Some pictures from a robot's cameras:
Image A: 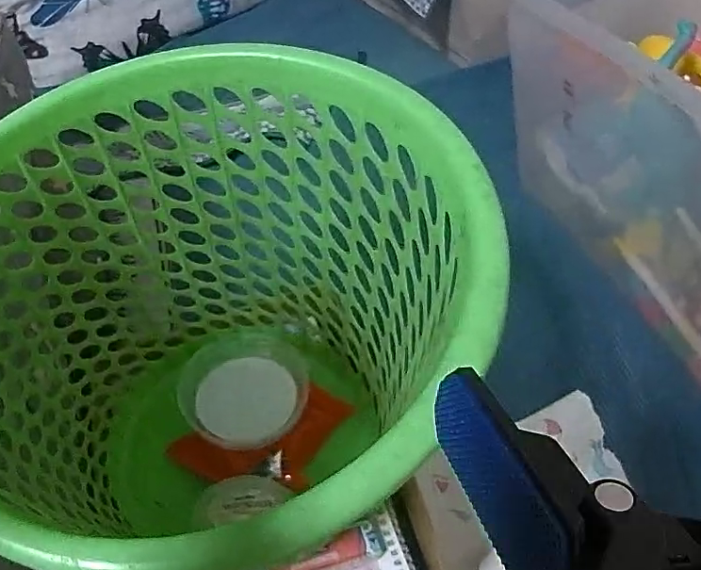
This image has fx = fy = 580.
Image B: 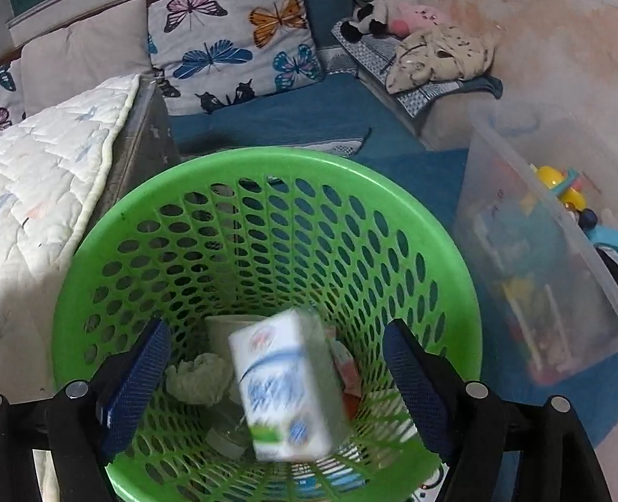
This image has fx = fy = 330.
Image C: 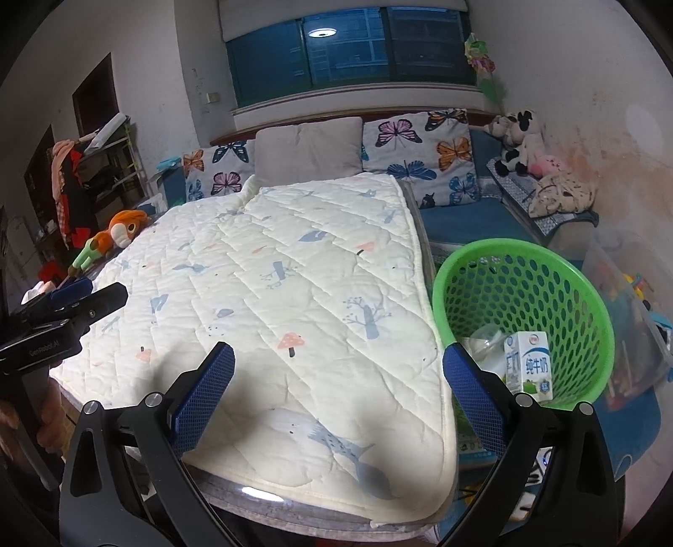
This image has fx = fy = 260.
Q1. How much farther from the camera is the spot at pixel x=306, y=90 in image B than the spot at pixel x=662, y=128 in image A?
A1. 643 mm

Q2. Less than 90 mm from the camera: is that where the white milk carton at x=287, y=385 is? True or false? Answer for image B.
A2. false

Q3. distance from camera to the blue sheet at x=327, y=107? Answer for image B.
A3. 939 mm

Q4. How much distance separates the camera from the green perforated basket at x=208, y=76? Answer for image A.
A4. 297 mm

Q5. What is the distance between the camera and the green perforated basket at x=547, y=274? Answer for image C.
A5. 308 mm

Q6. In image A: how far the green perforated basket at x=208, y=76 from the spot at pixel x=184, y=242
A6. 121 mm

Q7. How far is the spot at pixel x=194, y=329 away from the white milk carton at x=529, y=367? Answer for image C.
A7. 455 mm

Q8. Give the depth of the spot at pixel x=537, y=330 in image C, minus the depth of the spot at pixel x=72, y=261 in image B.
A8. 157 mm

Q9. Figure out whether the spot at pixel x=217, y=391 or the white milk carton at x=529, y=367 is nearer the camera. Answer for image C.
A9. the spot at pixel x=217, y=391

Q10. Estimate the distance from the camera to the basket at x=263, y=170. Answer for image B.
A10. 257 mm

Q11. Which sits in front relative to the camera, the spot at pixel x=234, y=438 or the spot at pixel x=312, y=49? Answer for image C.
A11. the spot at pixel x=234, y=438

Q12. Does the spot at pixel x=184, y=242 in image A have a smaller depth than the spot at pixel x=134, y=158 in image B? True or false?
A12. false

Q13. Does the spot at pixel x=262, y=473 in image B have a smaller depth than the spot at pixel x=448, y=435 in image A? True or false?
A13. false

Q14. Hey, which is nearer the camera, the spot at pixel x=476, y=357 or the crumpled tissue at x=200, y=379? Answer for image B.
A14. the spot at pixel x=476, y=357

